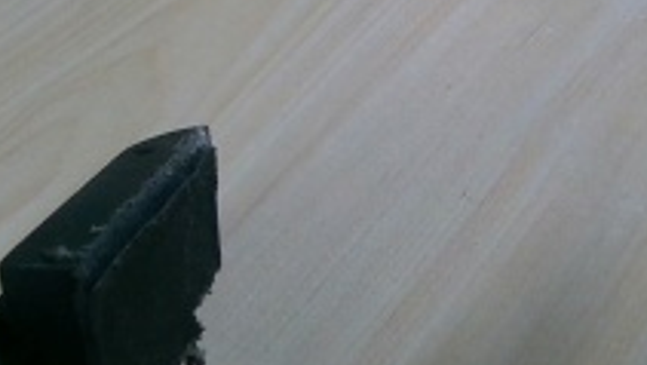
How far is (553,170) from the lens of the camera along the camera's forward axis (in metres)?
0.175

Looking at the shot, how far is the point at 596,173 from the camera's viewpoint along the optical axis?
0.567 feet

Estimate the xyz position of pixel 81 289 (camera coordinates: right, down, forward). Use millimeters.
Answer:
(-23, 10, 68)

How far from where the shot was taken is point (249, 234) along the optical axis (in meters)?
0.180

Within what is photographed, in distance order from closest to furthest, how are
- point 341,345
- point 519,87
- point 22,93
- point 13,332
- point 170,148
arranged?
point 13,332 → point 170,148 → point 341,345 → point 519,87 → point 22,93

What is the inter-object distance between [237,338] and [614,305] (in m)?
0.092

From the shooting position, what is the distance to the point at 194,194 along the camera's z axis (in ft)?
0.299

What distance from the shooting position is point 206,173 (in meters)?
0.096

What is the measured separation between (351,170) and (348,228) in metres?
0.017

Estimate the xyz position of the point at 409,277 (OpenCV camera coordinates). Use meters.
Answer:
(0.022, 0.024, 0.168)

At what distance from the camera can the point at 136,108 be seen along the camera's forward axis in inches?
8.00

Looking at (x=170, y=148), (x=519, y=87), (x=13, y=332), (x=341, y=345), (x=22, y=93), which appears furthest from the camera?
(x=22, y=93)

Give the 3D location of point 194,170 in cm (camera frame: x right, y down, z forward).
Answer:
(-1.7, -0.2, 9.1)

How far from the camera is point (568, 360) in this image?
154 millimetres

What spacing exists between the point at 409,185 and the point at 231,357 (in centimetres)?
6.1

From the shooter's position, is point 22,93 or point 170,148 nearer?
point 170,148

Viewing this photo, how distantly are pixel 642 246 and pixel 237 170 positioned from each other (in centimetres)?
10.9

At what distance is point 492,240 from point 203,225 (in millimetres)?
95

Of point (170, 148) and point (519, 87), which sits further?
point (519, 87)

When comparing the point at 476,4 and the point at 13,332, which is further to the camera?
the point at 476,4

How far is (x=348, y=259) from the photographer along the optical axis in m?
0.173

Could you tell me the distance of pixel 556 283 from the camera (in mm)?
162

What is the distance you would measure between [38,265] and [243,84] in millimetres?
139
